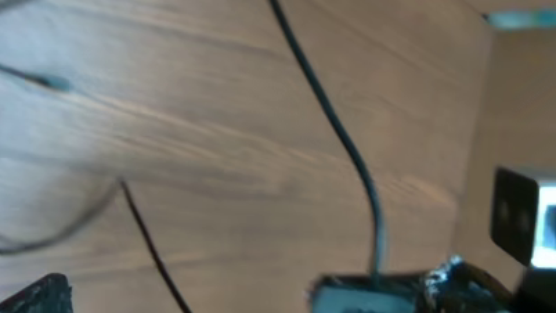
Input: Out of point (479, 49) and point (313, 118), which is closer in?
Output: Point (313, 118)
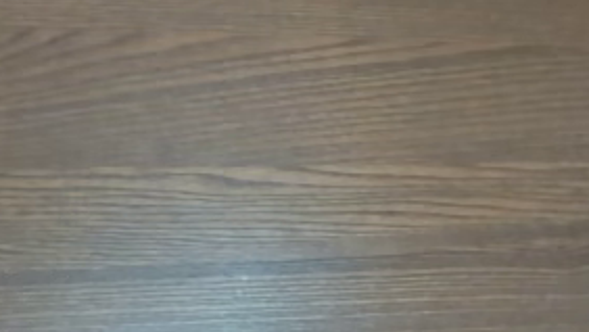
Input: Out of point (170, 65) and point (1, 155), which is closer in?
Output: Point (1, 155)
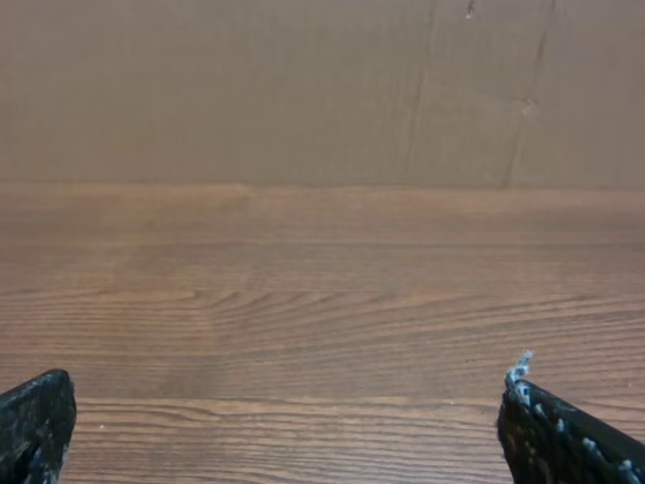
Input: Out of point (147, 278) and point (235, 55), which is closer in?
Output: Point (147, 278)
